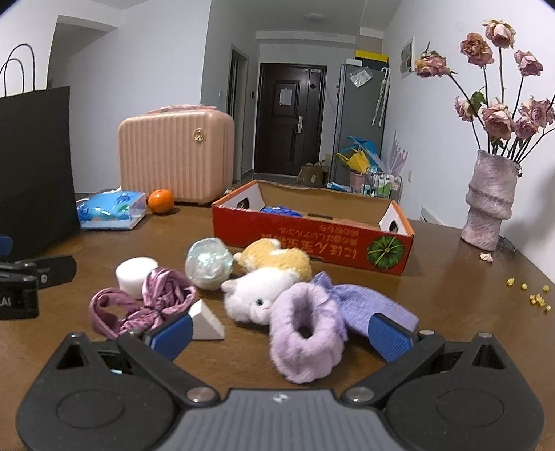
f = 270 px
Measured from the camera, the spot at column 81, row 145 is three hundred one centimetres away.
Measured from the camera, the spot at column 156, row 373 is six centimetres away.
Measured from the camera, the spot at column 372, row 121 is two hundred eighty-four centimetres away.
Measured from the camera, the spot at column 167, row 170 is sixty-four centimetres away.
